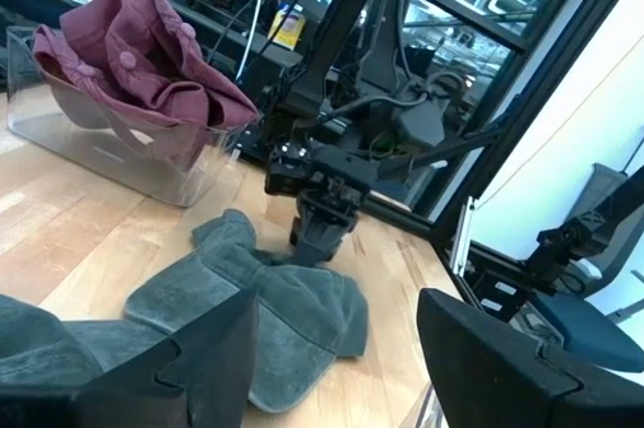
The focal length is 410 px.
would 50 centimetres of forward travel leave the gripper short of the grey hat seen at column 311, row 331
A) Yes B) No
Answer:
B
